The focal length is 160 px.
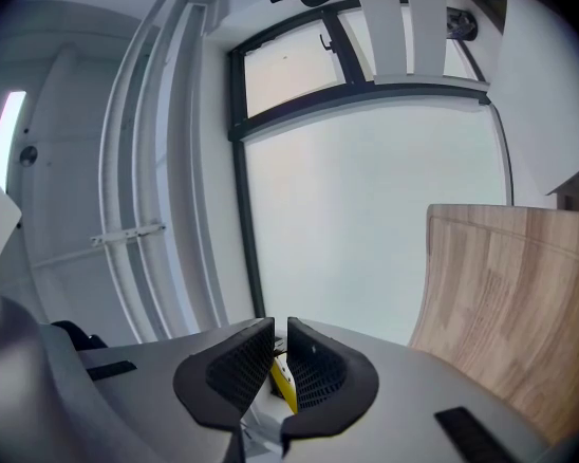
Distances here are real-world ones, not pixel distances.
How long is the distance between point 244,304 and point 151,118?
1.455m

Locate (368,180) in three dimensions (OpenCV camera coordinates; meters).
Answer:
(0.420, -0.276, 0.797)

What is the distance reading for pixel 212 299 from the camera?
1.016 meters

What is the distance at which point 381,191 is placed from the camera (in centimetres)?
77.6

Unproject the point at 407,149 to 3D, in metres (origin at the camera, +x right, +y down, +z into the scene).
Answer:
(0.606, -0.427, 0.679)

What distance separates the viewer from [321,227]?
949mm

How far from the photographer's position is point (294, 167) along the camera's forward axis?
0.967 meters

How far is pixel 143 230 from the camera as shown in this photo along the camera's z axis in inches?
27.12

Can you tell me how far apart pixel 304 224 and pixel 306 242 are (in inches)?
4.52

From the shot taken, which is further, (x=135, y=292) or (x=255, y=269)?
(x=255, y=269)

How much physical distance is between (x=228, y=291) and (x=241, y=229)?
0.452 meters

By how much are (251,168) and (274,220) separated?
1.365ft

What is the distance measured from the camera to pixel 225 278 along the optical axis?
97.7 cm

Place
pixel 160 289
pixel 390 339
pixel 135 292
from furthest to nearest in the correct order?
1. pixel 390 339
2. pixel 160 289
3. pixel 135 292

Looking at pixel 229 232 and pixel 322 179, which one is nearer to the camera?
pixel 322 179

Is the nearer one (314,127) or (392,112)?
(392,112)

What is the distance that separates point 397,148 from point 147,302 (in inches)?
64.64

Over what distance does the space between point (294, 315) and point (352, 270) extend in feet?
1.931

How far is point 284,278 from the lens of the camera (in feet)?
3.681

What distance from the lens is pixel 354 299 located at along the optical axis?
3.014 feet

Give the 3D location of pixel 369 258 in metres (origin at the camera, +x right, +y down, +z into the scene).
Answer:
(0.454, 0.148, 0.852)

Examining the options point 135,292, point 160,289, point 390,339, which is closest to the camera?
point 135,292

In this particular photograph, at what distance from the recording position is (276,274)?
114.8cm
